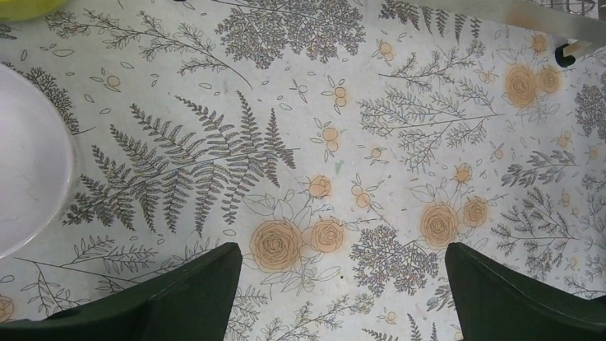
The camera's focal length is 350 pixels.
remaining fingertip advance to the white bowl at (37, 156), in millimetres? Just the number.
77

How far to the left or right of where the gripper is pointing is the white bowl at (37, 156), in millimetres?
left by 189

